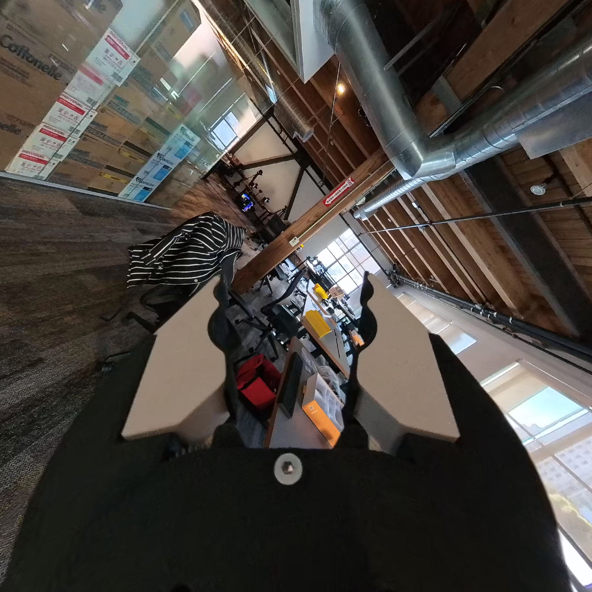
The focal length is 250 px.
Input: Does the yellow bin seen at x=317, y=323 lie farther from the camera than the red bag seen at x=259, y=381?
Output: yes
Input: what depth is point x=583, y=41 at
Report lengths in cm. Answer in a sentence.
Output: The distance between the lens and point x=583, y=41 is 118.7 centimetres.
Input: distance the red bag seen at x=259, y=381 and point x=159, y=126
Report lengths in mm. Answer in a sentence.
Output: Measured point to point, the red bag seen at x=259, y=381 and point x=159, y=126 are 2404 millimetres apart.
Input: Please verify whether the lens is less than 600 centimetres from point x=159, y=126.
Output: yes
